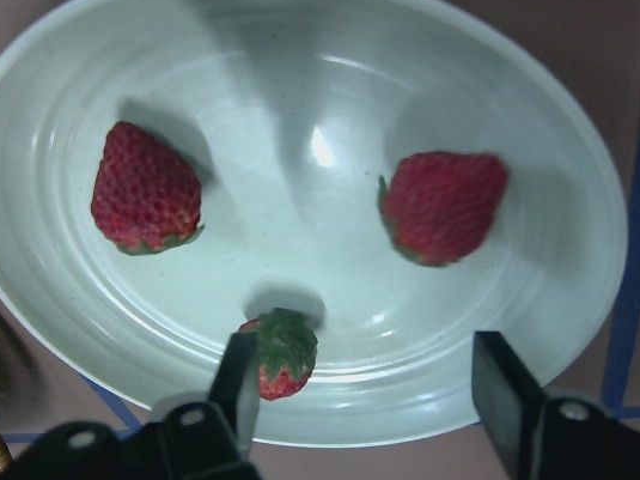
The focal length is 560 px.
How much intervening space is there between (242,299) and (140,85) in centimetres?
9.2

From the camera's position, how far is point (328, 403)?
23.9cm

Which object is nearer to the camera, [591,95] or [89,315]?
[591,95]

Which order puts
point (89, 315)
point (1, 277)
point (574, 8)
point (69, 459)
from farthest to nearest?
point (89, 315) > point (1, 277) > point (574, 8) > point (69, 459)

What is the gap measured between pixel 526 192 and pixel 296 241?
7.5 centimetres

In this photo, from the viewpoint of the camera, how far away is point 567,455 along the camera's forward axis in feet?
0.30

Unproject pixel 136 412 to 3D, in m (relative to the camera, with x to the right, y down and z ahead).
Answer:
(-0.094, 0.088, 0.291)

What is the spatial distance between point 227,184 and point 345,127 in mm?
43

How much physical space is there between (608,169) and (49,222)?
16.5 centimetres

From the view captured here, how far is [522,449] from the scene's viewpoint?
0.12m

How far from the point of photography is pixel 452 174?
15.4 cm

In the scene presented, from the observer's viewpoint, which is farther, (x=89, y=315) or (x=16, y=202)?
(x=89, y=315)

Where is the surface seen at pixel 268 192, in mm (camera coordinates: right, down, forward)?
(-16, -15, 174)

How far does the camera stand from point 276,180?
0.559 ft

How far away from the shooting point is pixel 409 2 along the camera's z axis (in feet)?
0.36

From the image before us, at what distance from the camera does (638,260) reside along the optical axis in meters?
0.19

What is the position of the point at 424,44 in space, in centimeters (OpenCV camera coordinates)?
(2.4, -4.5, 12.6)

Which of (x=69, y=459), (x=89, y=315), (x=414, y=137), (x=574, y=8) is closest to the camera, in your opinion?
(x=69, y=459)

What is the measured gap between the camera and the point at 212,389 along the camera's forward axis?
0.12 metres

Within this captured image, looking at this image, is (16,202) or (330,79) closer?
(330,79)

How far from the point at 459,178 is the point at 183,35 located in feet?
0.27

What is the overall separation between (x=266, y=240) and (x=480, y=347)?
0.08m

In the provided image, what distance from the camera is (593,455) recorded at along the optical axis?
0.306ft
